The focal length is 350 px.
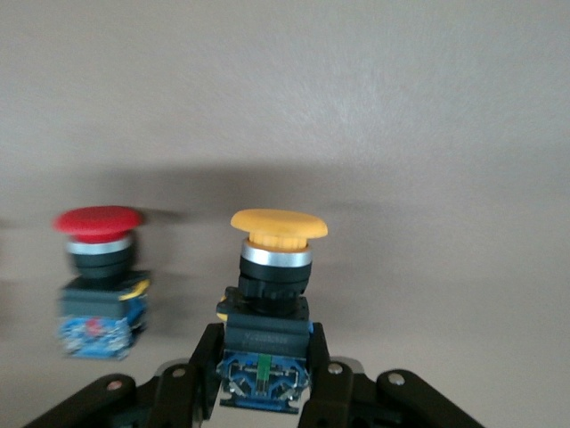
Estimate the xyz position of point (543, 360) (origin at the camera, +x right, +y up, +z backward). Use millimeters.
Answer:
(163, -92, -217)

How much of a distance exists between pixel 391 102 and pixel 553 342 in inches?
7.18

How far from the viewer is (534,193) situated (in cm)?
19.6

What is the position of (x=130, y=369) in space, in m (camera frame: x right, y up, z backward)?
(-0.099, -0.097, -0.216)

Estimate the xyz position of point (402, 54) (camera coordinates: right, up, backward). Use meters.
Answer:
(0.061, 0.085, -0.180)

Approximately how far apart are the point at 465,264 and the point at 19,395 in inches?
11.46

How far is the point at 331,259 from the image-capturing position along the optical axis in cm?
20.3

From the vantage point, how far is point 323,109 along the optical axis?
0.610 feet

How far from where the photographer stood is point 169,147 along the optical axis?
18.9 centimetres

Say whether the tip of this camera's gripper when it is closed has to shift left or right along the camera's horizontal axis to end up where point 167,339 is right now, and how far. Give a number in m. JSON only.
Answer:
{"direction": "left", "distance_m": 0.063}

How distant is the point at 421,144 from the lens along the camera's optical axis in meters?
0.190

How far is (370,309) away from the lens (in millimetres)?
209

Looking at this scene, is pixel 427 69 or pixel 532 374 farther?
pixel 532 374

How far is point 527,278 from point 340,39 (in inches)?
6.98

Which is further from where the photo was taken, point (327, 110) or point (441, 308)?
point (441, 308)

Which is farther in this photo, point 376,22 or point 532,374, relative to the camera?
point 532,374

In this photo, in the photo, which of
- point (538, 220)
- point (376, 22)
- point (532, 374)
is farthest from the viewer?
point (532, 374)

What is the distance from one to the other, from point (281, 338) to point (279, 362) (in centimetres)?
1.0

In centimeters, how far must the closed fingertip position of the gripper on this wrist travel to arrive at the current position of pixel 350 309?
6.7

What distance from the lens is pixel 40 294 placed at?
0.206 m

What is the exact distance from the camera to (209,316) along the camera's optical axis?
0.209 meters

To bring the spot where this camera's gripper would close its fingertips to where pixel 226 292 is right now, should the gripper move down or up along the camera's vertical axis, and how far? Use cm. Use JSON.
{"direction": "up", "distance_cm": 2.5}

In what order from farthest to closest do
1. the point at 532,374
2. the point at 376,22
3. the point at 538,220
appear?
the point at 532,374 → the point at 538,220 → the point at 376,22

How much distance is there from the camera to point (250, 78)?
0.182m

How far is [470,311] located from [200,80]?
8.17 inches

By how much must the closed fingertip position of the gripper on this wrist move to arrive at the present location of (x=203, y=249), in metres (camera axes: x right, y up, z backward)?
(-0.038, 0.040, -0.037)

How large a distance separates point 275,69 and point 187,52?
47 millimetres
